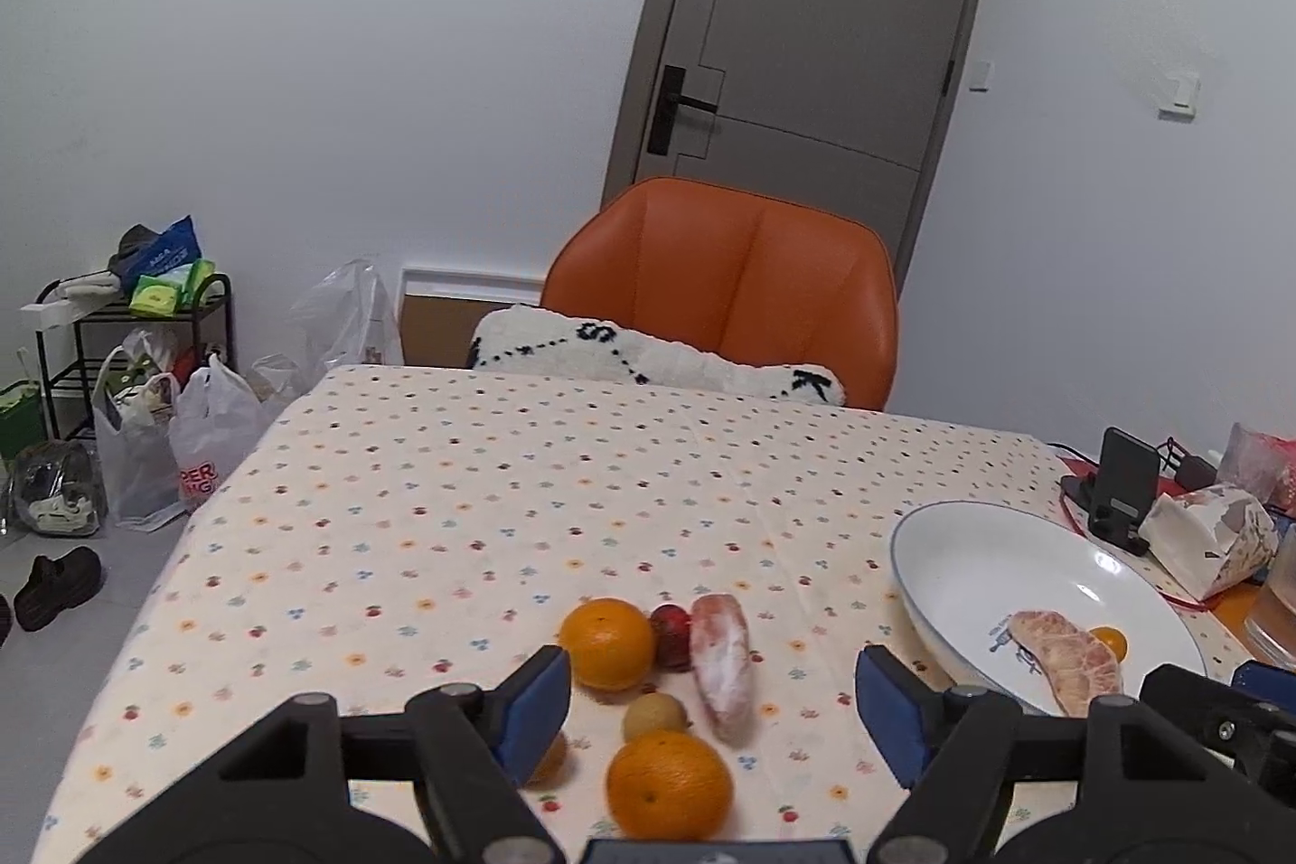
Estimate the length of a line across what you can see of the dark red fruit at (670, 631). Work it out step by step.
Physical span: about 2.9 cm
Endpoints: (670, 604), (670, 670)
Span in pixels = 670 - 604 = 66 px
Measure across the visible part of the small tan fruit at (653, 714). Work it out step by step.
Physical span: about 2.4 cm
Endpoints: (622, 721), (685, 708)
Span in pixels = sqrt((685 - 622)^2 + (721 - 708)^2) = 64 px
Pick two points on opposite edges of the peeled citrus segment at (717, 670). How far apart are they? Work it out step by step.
Physical span: about 2.4 cm
Endpoints: (692, 675), (753, 665)
Span in pixels = sqrt((753 - 692)^2 + (675 - 665)^2) = 62 px
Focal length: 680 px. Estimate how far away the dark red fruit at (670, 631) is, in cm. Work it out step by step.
Distance = focal length * physical span / span in pixels = 680 * 2.9 / 66 = 29.9 cm
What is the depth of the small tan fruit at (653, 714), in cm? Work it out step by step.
Distance = focal length * physical span / span in pixels = 680 * 2.4 / 64 = 25.5 cm
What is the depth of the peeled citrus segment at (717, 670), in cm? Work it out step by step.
Distance = focal length * physical span / span in pixels = 680 * 2.4 / 62 = 26.3 cm
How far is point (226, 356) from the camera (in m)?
1.487
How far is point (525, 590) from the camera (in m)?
0.318
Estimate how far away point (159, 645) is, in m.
0.216
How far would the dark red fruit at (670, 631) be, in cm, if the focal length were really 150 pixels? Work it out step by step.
Distance = focal length * physical span / span in pixels = 150 * 2.9 / 66 = 6.6 cm
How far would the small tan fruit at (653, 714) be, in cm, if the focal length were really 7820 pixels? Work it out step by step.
Distance = focal length * physical span / span in pixels = 7820 * 2.4 / 64 = 293.2 cm
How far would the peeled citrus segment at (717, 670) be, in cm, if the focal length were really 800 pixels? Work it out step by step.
Distance = focal length * physical span / span in pixels = 800 * 2.4 / 62 = 31.0 cm
